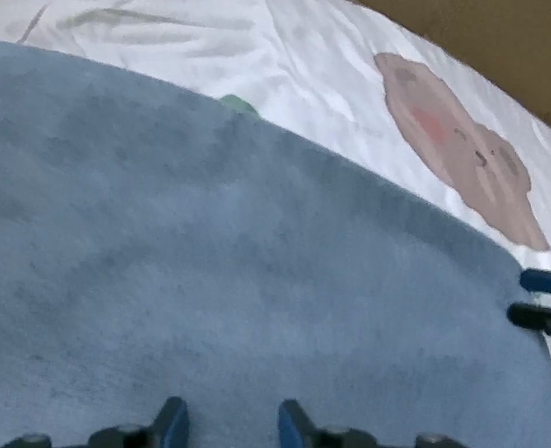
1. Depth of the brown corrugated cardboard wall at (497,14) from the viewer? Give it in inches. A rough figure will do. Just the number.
22
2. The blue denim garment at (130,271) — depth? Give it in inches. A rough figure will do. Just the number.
7
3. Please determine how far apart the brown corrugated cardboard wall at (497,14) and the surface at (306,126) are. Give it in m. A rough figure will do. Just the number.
0.49
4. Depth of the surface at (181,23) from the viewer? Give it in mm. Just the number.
316
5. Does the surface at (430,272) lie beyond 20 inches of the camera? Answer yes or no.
no
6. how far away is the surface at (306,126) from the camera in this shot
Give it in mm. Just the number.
291
